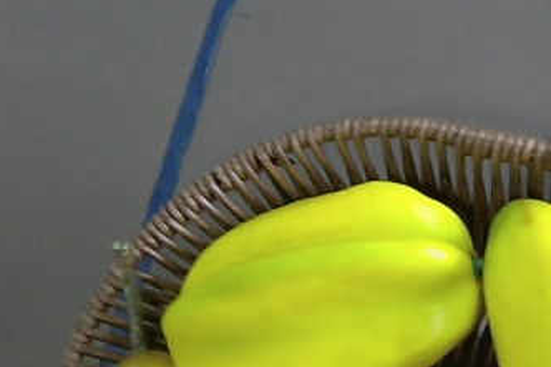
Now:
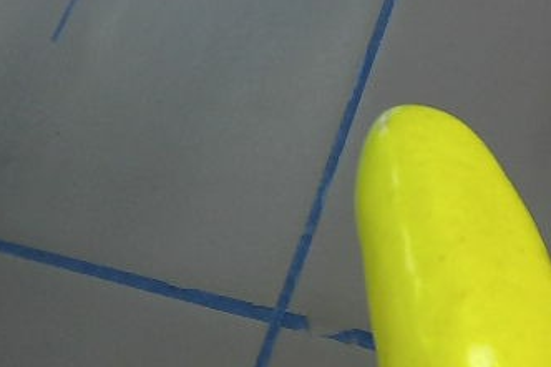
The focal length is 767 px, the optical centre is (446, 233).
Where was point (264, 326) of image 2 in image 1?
out of view
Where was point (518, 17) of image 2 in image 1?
out of view
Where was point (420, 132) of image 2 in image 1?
moved
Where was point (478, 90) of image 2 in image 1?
out of view
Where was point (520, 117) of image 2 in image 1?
out of view
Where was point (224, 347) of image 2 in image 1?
out of view
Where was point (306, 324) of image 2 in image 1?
out of view
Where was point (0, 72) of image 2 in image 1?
out of view
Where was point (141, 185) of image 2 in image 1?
out of view
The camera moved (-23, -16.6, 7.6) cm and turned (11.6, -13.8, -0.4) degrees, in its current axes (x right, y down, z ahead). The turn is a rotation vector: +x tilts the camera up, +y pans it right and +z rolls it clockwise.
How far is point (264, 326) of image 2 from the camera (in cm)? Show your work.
Same point in image 1: out of view, so can't triangulate
Depth by eye ≈ 49.6 cm
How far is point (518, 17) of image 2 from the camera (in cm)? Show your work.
Same point in image 1: out of view, so can't triangulate
Depth by eye ≈ 49.6 cm
